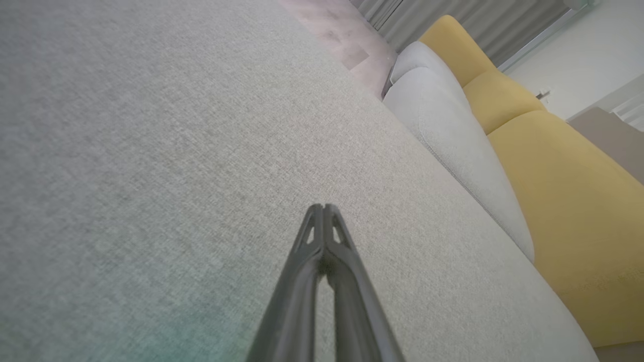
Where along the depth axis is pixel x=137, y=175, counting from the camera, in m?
Around 0.110 m
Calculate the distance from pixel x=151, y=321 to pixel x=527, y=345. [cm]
Around 32.4 cm
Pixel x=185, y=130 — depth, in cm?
Around 13.3 cm
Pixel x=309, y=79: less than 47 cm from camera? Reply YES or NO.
YES
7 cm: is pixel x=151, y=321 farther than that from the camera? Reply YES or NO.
YES
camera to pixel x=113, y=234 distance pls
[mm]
Around 96 mm
